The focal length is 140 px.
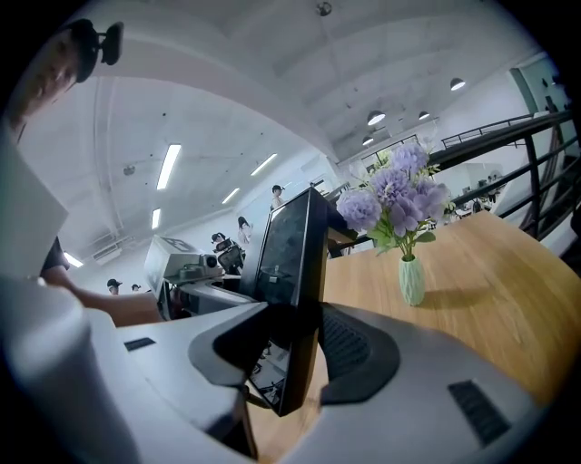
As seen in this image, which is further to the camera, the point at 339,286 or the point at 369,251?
the point at 369,251

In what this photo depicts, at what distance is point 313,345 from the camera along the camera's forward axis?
9.4cm

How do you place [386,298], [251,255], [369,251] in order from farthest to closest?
[369,251], [386,298], [251,255]

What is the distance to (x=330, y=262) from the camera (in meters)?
0.647

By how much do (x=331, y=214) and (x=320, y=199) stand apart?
17mm

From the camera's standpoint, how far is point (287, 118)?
160.7cm

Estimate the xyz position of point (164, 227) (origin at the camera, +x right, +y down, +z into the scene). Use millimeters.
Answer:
(-4748, -311, 3987)

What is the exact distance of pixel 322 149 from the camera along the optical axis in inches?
145.75

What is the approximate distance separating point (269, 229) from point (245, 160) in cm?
506.6

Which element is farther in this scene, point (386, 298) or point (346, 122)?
point (346, 122)

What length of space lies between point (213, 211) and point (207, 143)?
11.206 ft

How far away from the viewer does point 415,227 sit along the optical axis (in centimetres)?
13.0

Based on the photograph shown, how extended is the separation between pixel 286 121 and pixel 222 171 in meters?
3.395

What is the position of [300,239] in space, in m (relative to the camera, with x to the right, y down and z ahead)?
(0.006, 0.004, 0.109)

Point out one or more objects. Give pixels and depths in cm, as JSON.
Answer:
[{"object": "vase", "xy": [409, 279], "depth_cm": 21.8}]

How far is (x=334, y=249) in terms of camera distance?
0.728 meters

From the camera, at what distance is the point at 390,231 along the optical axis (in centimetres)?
16.1

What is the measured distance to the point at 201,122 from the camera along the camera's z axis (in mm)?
1969
